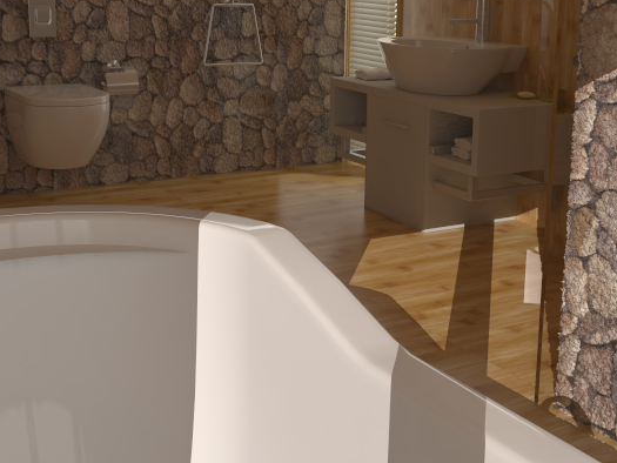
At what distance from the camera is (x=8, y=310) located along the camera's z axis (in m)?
1.83

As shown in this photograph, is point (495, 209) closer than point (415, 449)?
No

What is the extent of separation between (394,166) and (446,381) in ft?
10.5

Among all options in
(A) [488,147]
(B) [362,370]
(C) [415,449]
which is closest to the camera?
(C) [415,449]

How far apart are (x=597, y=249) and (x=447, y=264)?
4.93 ft

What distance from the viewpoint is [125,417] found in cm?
187

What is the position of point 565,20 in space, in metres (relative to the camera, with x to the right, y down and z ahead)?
(0.62, -0.51, 2.45)

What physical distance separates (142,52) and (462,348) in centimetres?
266

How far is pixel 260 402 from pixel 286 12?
3.98 meters

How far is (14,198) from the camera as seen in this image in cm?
492

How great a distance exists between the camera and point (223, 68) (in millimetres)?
5340

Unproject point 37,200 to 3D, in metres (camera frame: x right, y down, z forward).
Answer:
(-1.24, -0.15, 4.88)

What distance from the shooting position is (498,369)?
296 cm

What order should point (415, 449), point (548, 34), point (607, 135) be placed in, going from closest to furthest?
point (415, 449) → point (607, 135) → point (548, 34)

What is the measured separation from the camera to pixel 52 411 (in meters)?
1.86

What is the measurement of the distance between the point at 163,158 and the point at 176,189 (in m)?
0.26

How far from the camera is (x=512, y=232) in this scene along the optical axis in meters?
4.41

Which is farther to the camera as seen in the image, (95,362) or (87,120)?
(87,120)

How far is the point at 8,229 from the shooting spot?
181 centimetres

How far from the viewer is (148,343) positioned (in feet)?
6.11

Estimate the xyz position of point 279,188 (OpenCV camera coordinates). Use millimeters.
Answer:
(-144, -214, 5178)

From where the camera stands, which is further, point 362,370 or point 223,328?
point 223,328

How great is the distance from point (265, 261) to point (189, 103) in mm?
3727
